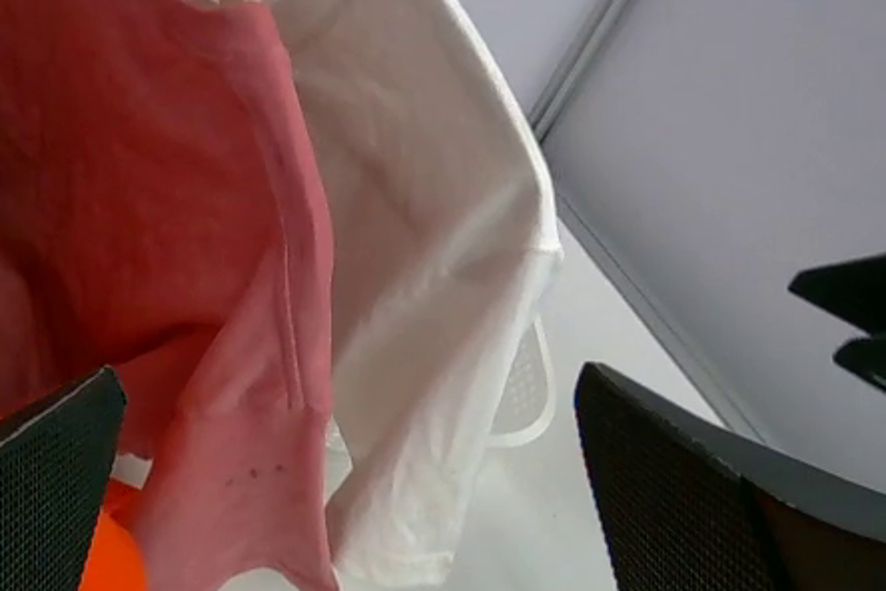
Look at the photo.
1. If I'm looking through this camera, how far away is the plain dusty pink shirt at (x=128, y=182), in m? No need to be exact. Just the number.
0.38
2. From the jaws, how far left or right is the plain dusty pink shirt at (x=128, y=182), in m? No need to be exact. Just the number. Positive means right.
-0.11
